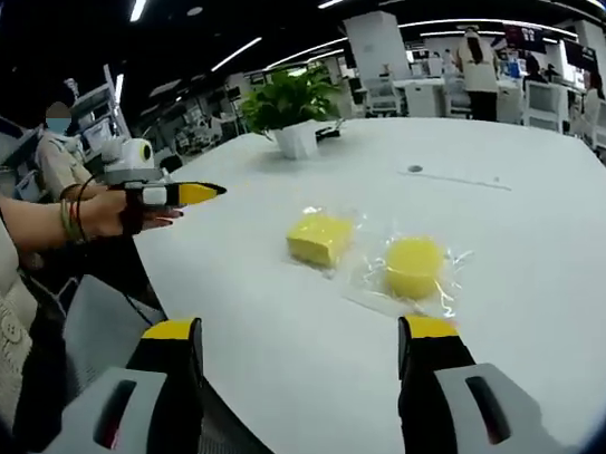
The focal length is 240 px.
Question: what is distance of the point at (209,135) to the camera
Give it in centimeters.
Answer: 538.5 cm

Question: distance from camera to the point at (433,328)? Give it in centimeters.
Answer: 8.3 cm

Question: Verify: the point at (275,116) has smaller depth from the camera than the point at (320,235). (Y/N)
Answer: N

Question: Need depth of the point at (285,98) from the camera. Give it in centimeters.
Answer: 68.4 cm

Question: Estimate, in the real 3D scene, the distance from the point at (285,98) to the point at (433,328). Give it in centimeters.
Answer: 76.6 cm

